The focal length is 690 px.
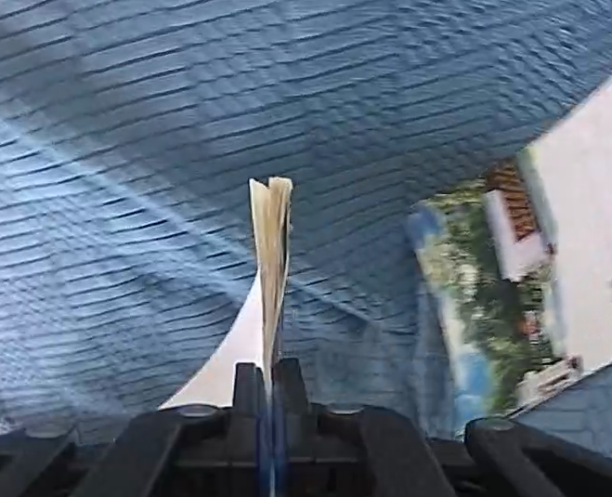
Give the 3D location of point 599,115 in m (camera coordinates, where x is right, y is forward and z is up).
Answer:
(0.187, 0.402, 0.082)

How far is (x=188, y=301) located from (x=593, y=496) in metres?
0.473

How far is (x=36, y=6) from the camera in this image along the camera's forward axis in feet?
1.178

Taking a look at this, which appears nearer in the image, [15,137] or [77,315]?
[15,137]

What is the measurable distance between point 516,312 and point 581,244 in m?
0.058

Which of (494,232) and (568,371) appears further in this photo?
(494,232)

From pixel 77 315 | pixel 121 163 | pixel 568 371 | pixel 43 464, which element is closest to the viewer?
pixel 43 464

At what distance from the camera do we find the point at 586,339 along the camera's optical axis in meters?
0.357

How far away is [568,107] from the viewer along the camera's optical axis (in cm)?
42.9

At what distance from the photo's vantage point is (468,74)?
1.356ft

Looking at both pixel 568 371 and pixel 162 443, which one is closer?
pixel 162 443

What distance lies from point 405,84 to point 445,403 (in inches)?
8.06

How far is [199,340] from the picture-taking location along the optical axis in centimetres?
56.3

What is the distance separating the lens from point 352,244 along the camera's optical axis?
47.2cm

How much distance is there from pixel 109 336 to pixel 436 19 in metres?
0.363

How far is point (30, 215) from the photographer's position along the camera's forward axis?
1.560 feet

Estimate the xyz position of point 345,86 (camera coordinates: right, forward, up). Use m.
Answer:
(0.025, 0.407, 0.097)

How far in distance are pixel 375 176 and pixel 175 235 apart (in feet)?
0.474

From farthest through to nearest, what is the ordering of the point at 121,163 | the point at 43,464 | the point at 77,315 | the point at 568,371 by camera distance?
the point at 77,315, the point at 121,163, the point at 568,371, the point at 43,464

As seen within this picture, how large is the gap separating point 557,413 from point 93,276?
1.145ft

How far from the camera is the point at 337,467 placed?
94 mm

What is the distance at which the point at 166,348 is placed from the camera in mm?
569

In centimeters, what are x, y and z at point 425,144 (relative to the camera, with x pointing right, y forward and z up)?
(8.0, 44.8, 6.8)
